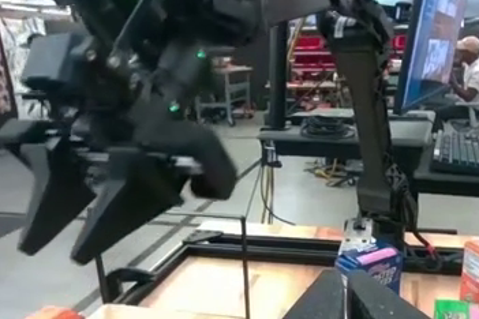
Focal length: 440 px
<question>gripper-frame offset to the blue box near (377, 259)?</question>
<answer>right 7.5 cm, then down 17.9 cm, then forward 38.0 cm</answer>
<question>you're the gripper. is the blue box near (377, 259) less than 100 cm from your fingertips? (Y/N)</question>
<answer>Y</answer>
